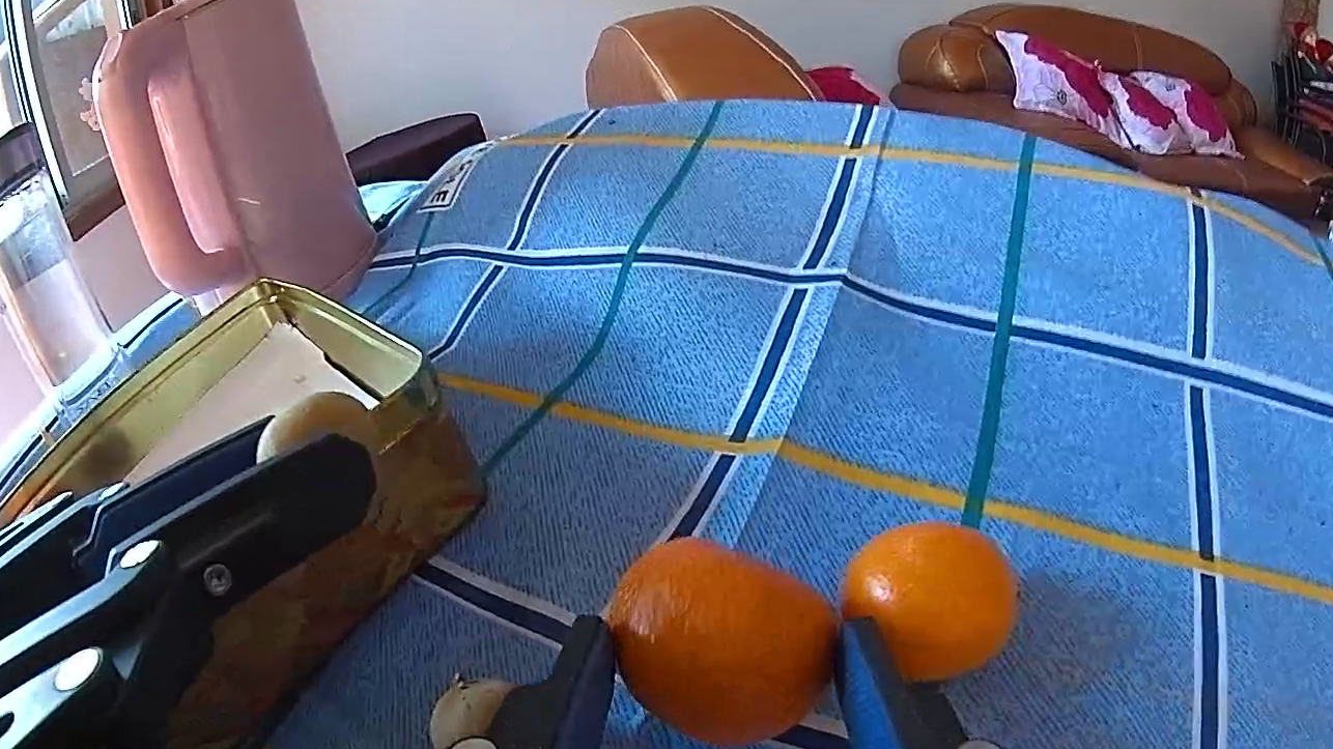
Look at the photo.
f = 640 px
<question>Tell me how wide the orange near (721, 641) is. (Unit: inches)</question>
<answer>About 1.7 inches, judging by the image.</answer>
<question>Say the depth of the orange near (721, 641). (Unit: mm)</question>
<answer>111 millimetres, roughly.</answer>
